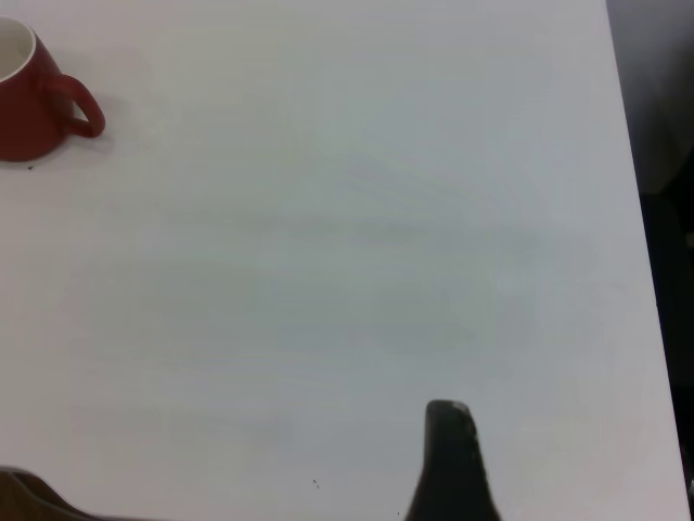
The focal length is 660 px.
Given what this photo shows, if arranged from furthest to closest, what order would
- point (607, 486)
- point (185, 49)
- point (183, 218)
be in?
point (185, 49)
point (183, 218)
point (607, 486)

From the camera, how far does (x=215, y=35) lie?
0.642 m

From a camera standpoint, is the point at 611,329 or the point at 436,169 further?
the point at 436,169

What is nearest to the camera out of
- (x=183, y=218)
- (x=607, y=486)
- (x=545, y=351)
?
(x=607, y=486)

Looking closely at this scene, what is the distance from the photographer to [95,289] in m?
0.507

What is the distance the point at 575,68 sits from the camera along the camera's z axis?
63.7cm

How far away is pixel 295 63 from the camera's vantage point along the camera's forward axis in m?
0.628

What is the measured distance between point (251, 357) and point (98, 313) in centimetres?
12.1

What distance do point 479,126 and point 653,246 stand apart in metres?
0.313

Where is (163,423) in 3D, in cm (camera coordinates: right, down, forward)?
(-12.3, 10.9, 46.0)

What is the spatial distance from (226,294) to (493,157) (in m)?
0.262

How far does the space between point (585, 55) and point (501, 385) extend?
1.166ft

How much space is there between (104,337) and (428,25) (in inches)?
16.78

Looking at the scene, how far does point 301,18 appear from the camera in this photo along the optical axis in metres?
0.657

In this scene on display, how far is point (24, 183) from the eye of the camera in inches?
21.70

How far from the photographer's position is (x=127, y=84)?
608 millimetres

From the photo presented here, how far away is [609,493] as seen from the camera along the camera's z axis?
44.7 cm

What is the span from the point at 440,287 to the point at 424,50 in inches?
10.13

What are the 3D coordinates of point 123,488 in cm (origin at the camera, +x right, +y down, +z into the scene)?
(-14.3, 14.7, 43.8)

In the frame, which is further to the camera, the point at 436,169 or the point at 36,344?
the point at 436,169

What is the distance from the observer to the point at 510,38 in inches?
25.75

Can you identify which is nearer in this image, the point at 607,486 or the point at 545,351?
the point at 607,486

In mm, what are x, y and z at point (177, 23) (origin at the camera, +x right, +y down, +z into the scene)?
(-159, -237, 648)
